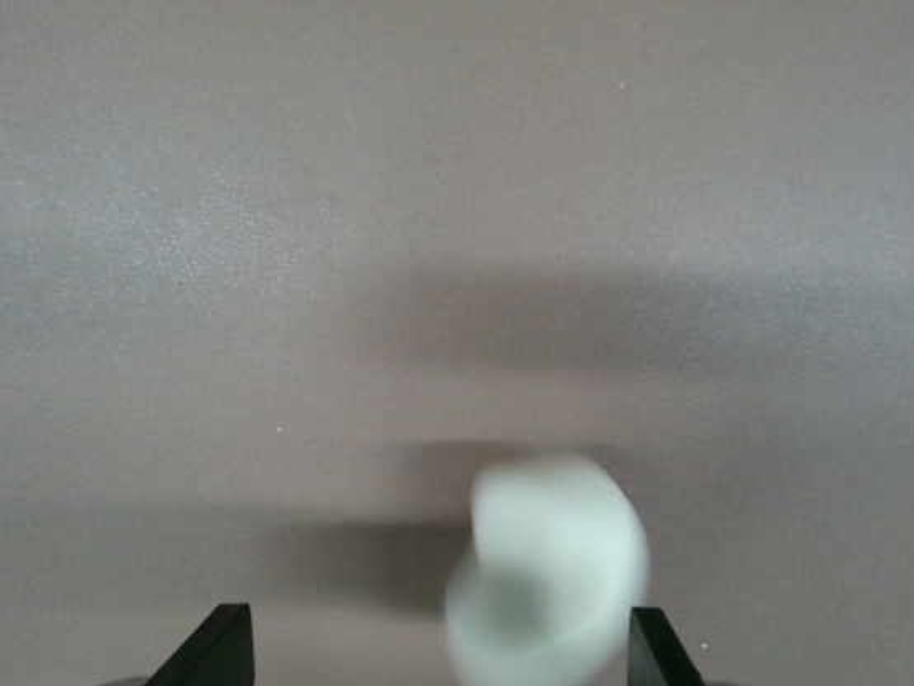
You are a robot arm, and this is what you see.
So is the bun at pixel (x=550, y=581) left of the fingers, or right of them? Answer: right
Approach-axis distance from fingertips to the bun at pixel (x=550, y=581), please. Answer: About 5.3 centimetres, forward only.
